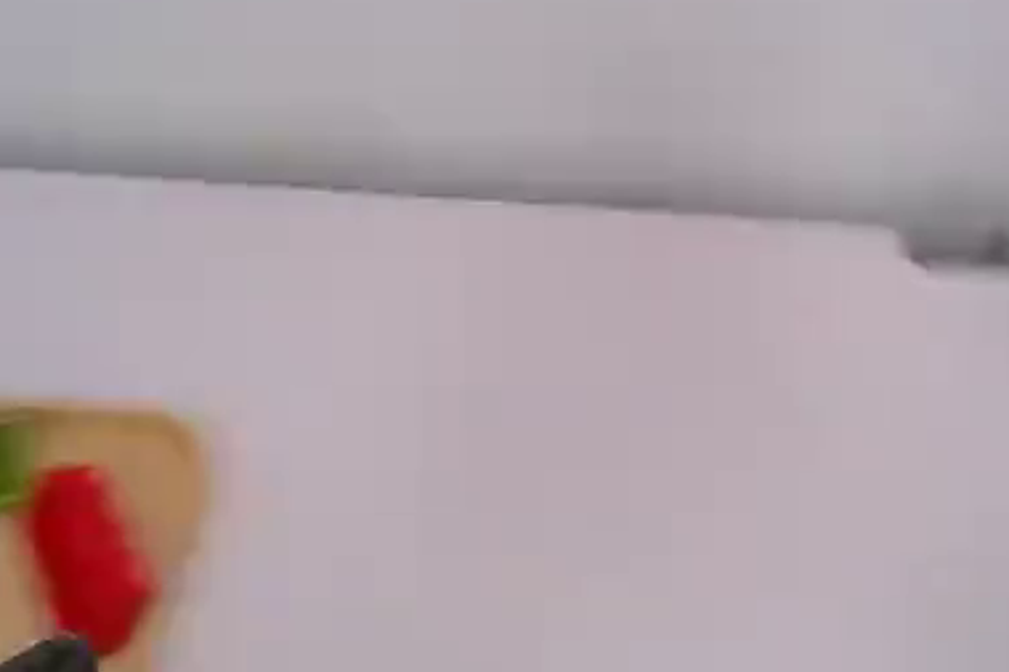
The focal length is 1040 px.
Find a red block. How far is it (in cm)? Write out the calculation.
Pixel: (94, 572)
Opposite edges: (62, 469), (118, 646)
Size in pixels = sqrt((118 - 62)**2 + (646 - 469)**2) = 186 px
True size ~ 6.8 cm
Distance from the camera = focal length * true size / size in pixels = 1040 * 6.8 / 186 = 38.0 cm
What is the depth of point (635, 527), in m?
0.418
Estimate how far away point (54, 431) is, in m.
0.428
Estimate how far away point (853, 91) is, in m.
0.534
